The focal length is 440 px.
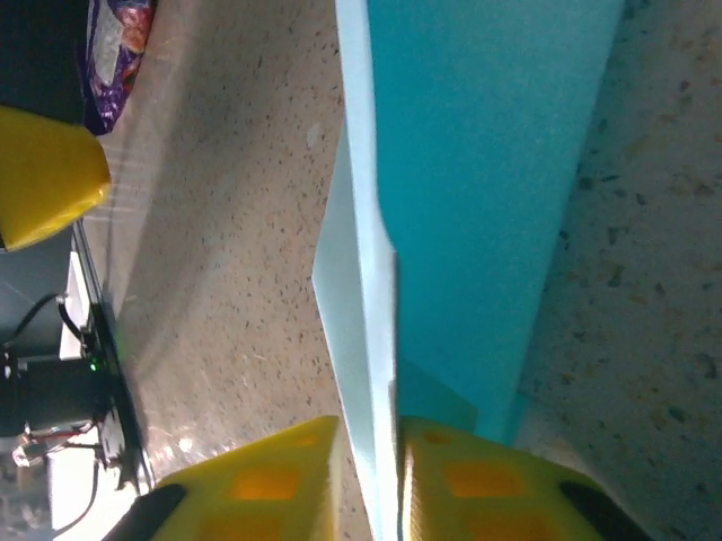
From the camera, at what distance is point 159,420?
1.047 ft

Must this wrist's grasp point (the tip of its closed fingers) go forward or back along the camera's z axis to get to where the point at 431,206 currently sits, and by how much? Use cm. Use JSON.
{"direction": "forward", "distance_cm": 2.4}

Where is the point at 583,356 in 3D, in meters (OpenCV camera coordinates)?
(0.047, 0.017, 0.094)

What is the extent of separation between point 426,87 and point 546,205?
1.83 inches

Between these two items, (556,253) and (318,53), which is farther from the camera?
(318,53)

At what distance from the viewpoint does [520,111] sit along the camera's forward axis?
3.97 inches

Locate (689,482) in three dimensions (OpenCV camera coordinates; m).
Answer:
(0.060, 0.038, 0.080)

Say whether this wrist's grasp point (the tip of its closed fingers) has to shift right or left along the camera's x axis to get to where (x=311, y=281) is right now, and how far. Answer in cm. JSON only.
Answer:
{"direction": "left", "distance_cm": 2.1}

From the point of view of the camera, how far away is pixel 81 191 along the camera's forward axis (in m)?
0.170

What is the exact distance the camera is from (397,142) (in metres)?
0.124

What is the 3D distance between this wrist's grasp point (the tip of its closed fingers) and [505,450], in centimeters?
3.0

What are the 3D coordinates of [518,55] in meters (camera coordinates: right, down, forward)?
(0.036, -0.050, 0.100)

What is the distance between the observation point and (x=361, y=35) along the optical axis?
13.6 centimetres

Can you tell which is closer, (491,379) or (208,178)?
(491,379)

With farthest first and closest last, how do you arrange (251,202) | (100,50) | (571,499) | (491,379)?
(100,50), (251,202), (491,379), (571,499)

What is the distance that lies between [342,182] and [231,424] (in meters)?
0.143

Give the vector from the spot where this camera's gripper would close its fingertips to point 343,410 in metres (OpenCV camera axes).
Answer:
(-0.008, 0.013, 0.061)

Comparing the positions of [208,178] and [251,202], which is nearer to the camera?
[251,202]

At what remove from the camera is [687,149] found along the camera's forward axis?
80 millimetres

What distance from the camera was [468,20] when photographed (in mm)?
109

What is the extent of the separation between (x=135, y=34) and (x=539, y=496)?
406 millimetres

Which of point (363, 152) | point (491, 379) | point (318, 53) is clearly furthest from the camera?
point (318, 53)

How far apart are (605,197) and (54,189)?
0.620 feet

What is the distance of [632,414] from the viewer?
0.087 metres

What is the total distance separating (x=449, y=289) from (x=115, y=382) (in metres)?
0.390

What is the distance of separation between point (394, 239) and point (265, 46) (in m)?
0.136

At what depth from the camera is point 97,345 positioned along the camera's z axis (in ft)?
1.464
